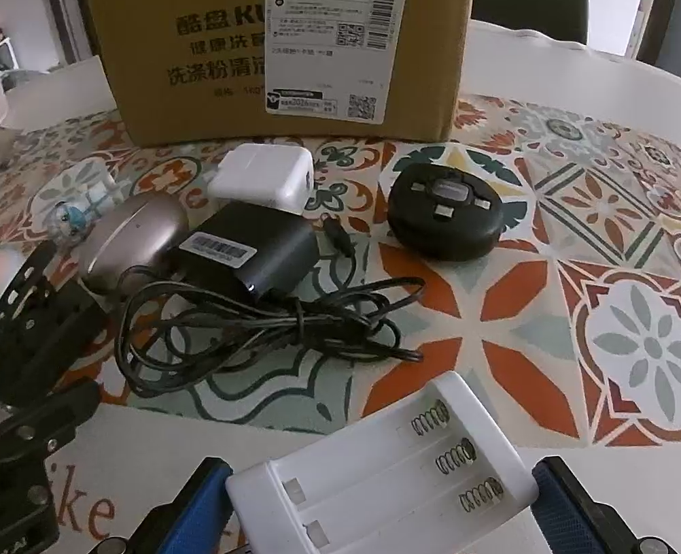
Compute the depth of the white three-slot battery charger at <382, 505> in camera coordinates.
0.098 metres.
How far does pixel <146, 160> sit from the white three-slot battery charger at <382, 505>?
0.279 metres.
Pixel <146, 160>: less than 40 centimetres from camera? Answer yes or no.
Yes.
